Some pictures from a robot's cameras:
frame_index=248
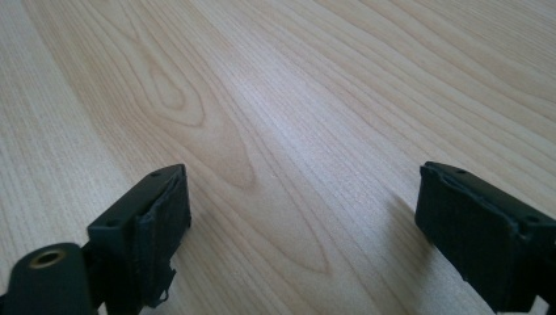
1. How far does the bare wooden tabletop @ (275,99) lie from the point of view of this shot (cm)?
About 12.8 cm.
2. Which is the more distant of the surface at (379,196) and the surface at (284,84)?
The surface at (284,84) is deeper.
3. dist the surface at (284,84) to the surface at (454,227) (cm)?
Straight line: 8.9 cm.
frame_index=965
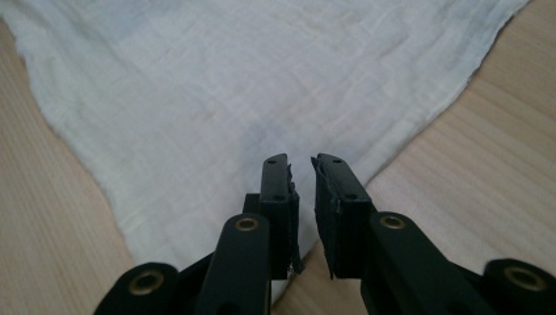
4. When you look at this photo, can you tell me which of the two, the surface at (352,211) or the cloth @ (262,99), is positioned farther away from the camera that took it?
The cloth @ (262,99), by depth.
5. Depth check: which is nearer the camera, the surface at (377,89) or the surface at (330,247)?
I'd say the surface at (330,247).
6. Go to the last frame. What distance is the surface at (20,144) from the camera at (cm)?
I'd estimate 15.2 cm.
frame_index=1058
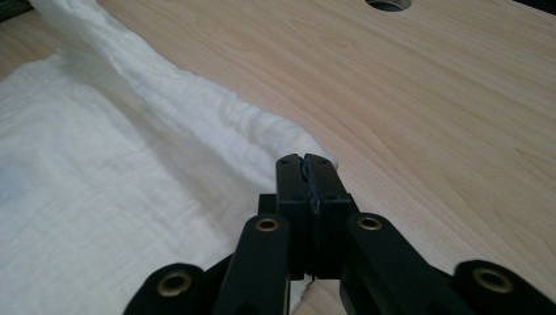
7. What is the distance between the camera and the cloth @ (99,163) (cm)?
About 19.3 cm.
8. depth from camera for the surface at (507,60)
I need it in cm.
25.1 cm, roughly.
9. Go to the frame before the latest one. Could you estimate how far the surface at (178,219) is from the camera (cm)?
Approximately 12.8 cm.
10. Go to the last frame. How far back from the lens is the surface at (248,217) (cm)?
Maybe 17.2 cm.
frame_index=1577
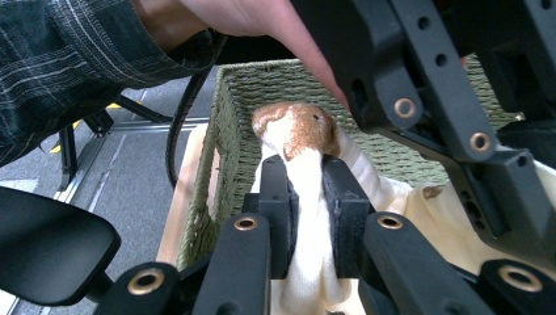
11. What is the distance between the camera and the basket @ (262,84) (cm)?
It's 34.7 cm away.
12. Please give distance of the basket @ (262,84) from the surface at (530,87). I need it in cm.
It comes to 28.5 cm.
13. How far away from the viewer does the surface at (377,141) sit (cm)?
Close to 38.2 cm.
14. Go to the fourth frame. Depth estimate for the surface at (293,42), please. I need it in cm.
10.3 cm from the camera.
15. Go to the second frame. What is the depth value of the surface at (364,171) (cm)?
Maybe 13.3 cm.
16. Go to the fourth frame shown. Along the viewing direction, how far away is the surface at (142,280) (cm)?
6.6 cm.
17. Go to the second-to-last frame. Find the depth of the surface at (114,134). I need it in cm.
Depth: 20.7 cm.
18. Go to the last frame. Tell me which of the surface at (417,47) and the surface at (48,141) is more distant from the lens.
I'd go with the surface at (48,141).
